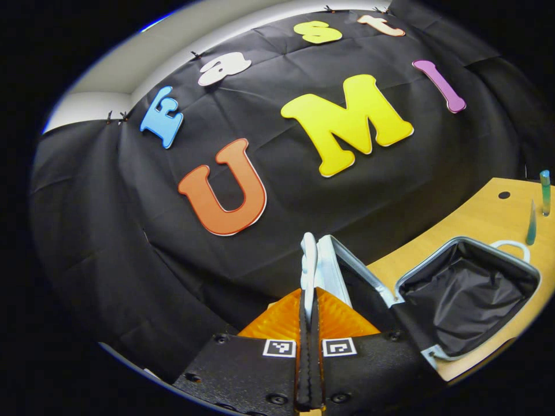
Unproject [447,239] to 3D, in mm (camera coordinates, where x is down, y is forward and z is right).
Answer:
(108, 358, 494)

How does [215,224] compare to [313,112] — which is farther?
[215,224]

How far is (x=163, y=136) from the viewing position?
0.61 m

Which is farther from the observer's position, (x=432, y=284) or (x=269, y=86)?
(x=269, y=86)

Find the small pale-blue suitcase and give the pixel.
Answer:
[465, 294]

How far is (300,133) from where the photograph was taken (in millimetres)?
493

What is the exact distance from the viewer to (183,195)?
61.4 centimetres

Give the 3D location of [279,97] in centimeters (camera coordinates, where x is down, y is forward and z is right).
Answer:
(-39.8, 48.9, -1.2)

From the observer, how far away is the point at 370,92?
0.41 meters

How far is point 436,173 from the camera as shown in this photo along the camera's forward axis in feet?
1.35

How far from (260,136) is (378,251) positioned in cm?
55.7

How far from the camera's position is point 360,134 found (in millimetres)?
450

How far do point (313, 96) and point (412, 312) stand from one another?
0.69 meters

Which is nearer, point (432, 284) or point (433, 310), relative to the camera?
point (433, 310)

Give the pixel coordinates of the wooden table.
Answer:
(480, 211)

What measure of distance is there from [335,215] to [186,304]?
65.4 cm

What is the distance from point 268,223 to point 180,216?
342 millimetres

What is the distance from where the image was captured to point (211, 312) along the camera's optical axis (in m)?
0.58

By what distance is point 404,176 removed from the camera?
1.444 feet

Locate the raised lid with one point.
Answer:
(341, 271)
